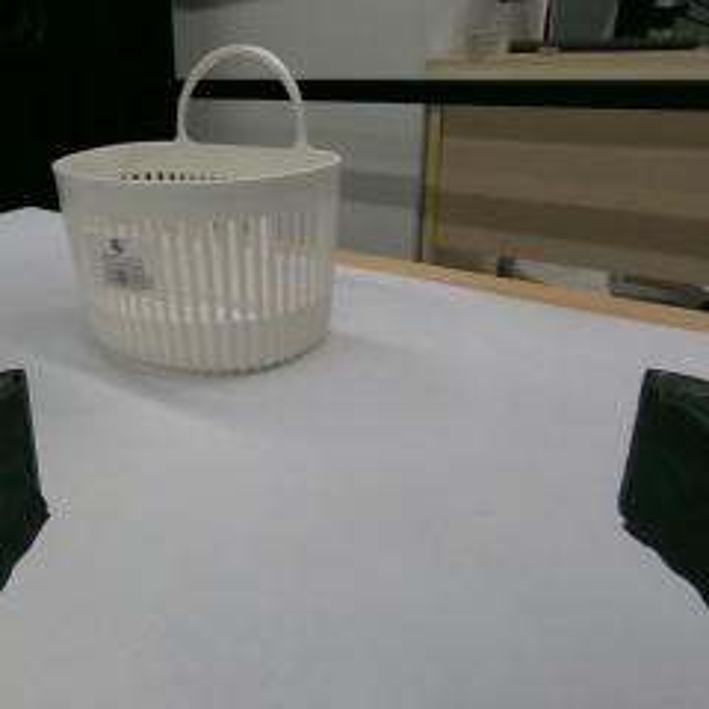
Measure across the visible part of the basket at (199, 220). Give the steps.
Real size ≈ 14.1 cm
Opposite edges: (72, 244), (338, 187)
Size in the image = √((338 - 72)² + (244 - 187)²) = 272 px
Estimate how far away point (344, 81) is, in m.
1.19
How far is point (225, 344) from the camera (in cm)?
32.4
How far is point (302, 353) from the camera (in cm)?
35.4
